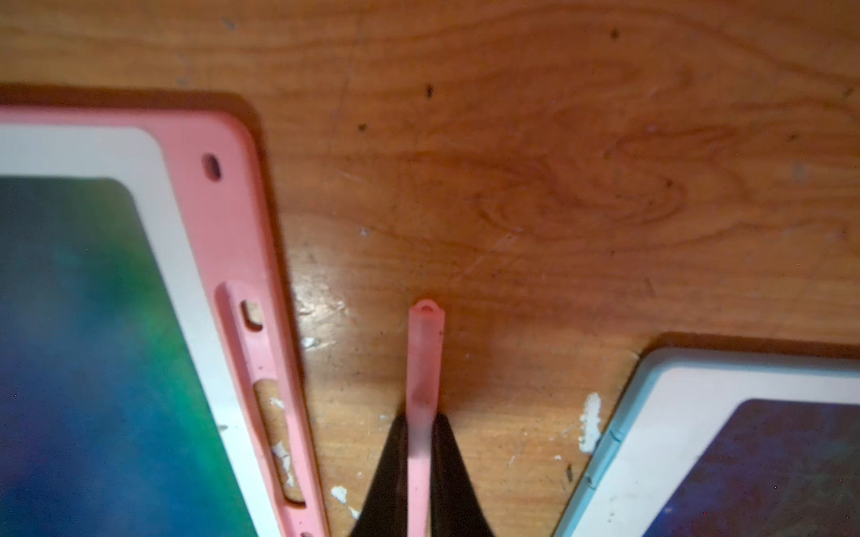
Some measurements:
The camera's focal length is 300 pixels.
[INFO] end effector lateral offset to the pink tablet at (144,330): 0.07 meters left
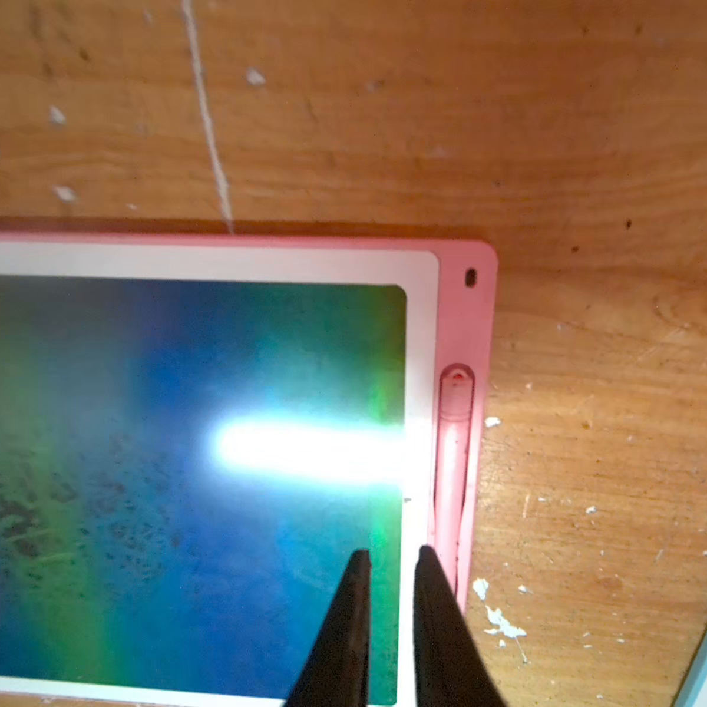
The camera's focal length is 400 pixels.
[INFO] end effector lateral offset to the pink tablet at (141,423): 0.09 meters left
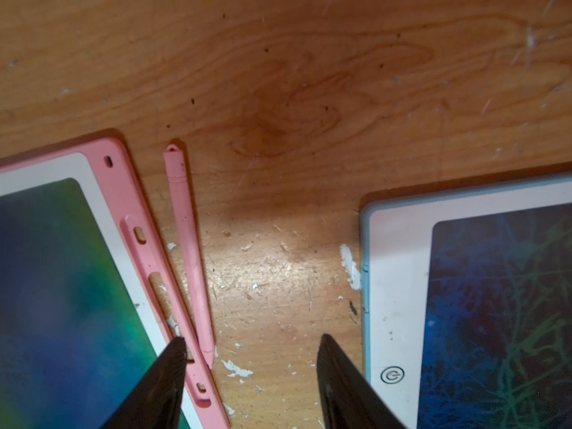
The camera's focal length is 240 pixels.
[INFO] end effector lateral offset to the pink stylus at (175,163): 0.04 meters left
